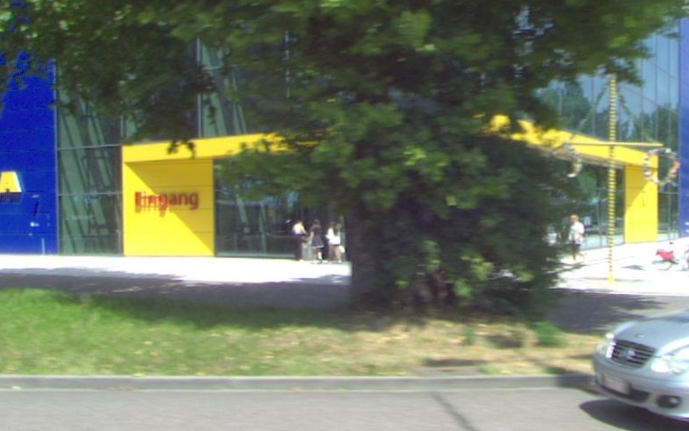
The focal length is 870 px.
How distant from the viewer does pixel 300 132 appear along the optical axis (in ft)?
38.2

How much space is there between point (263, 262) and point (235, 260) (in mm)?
2398

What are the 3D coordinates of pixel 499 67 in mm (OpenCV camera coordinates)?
(2200, -2010, 12343)

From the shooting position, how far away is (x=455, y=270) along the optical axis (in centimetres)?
1197

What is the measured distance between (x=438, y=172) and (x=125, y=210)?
107 feet

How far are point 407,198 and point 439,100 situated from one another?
1.44 meters

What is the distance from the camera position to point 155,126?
15205mm

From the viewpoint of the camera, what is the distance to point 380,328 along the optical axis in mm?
11733

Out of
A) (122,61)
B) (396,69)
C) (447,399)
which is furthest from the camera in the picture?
(122,61)

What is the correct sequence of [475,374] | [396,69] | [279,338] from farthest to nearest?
[396,69] > [279,338] > [475,374]

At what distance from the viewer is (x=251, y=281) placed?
91.6 feet

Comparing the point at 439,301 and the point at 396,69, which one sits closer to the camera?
the point at 396,69

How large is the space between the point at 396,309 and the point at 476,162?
2377 millimetres

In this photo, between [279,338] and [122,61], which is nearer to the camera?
[279,338]

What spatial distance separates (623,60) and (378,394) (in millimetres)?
5609

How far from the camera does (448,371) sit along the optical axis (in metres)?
9.40

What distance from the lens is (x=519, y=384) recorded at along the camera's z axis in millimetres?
9118

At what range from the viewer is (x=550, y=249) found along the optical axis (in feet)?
42.5

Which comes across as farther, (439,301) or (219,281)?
(219,281)

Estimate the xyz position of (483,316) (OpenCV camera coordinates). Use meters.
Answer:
(2.05, 1.43, 12.70)

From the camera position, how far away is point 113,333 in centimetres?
1143

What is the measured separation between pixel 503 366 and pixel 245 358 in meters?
2.96

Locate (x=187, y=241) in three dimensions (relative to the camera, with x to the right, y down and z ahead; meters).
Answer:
(-7.33, 1.19, 40.51)
